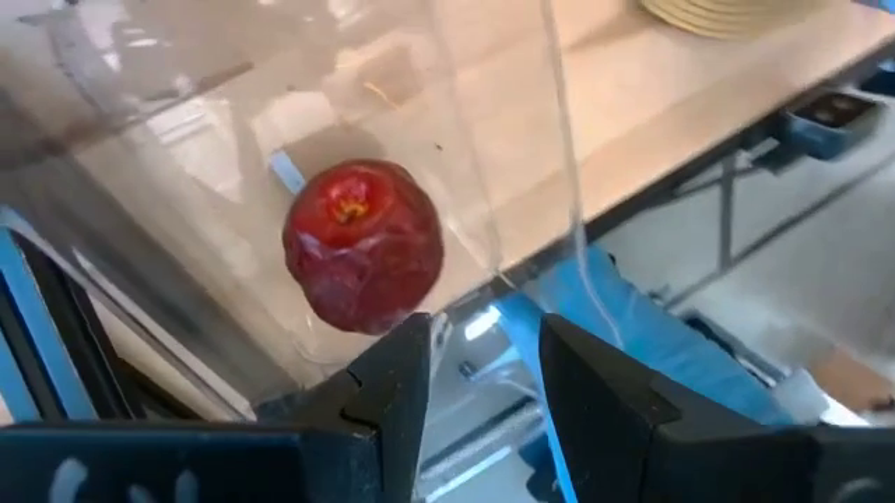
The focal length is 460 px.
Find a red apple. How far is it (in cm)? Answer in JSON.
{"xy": [361, 231], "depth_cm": 18.7}
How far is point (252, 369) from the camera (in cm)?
26.5
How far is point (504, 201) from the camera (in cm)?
29.1
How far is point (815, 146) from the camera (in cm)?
32.5
